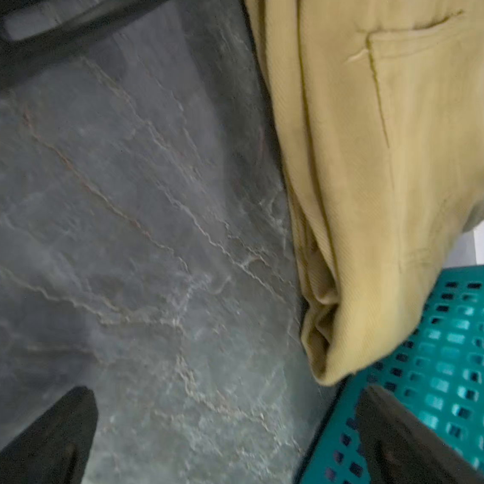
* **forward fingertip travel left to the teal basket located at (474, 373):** 5.1 centimeters
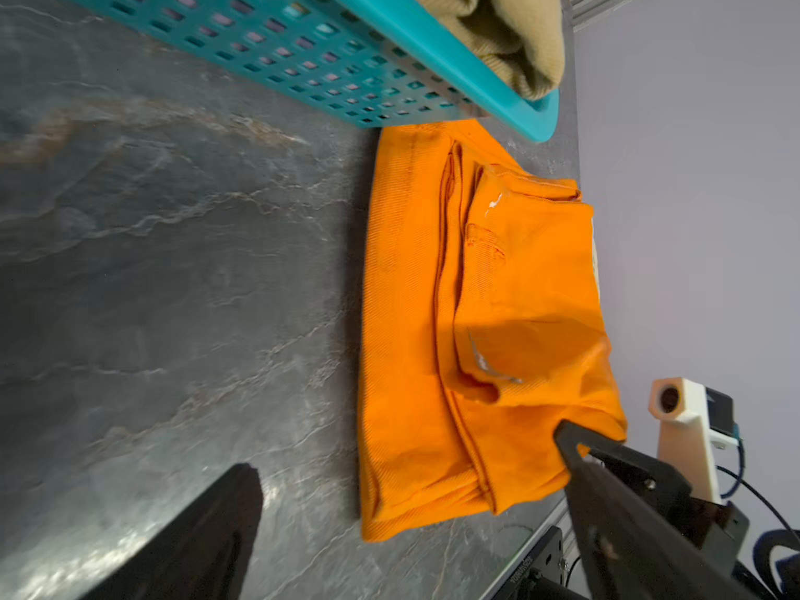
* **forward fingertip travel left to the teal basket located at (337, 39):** 8.3 centimeters
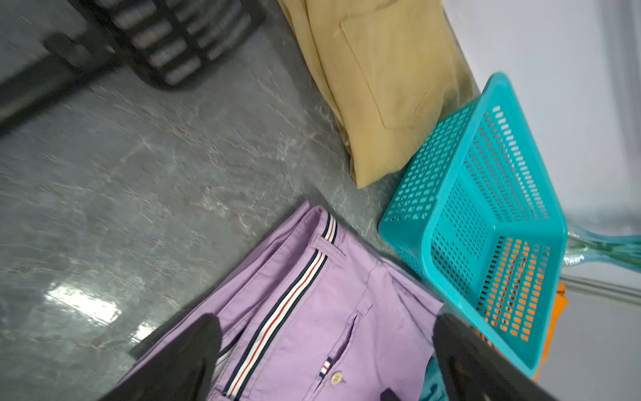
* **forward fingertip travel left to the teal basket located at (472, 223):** 30.2 centimeters
